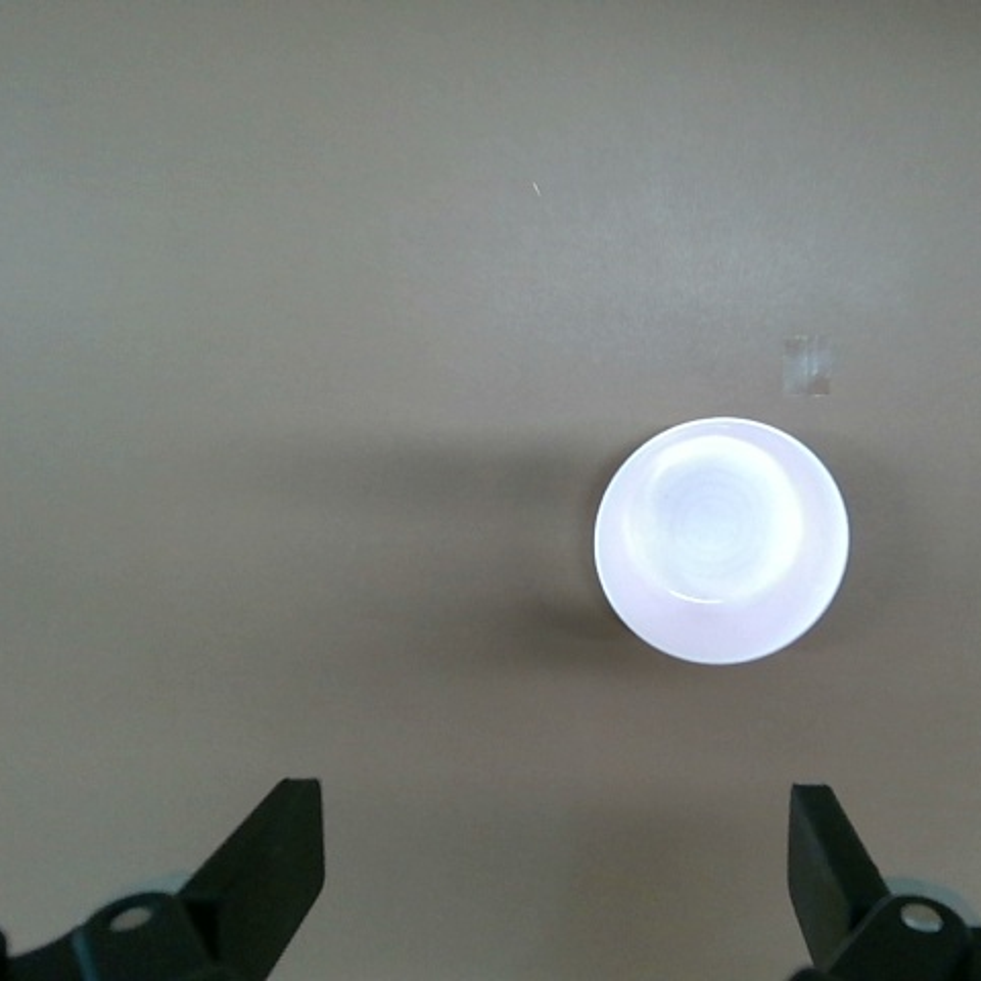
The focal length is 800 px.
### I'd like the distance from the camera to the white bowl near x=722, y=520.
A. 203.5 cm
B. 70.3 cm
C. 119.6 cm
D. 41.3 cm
D.

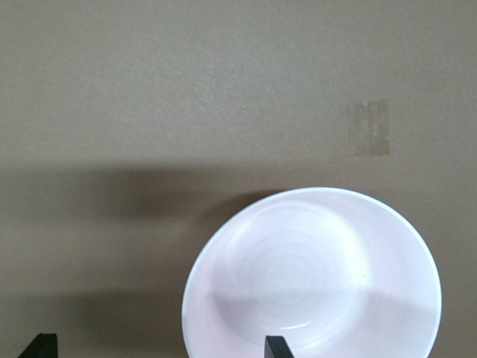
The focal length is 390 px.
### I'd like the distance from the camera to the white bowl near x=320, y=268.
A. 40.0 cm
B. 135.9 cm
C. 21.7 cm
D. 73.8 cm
C.

